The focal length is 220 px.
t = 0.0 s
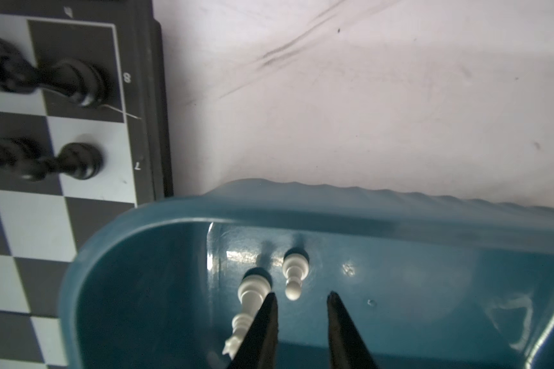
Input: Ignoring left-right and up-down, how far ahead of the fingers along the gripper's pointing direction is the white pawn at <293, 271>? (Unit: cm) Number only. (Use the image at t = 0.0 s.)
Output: 2.6
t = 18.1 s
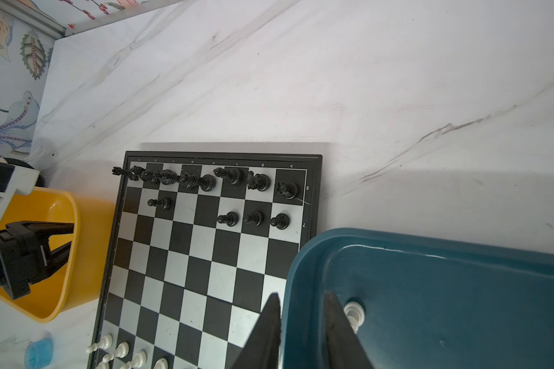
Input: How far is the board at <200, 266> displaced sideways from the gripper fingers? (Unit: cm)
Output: 11.7 left
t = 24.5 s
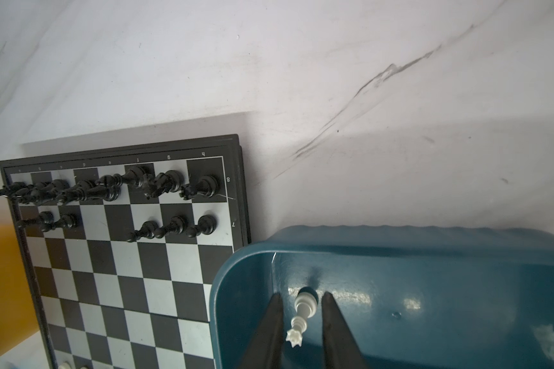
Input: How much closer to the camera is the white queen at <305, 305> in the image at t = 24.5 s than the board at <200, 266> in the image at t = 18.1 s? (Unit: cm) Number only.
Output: 7.7
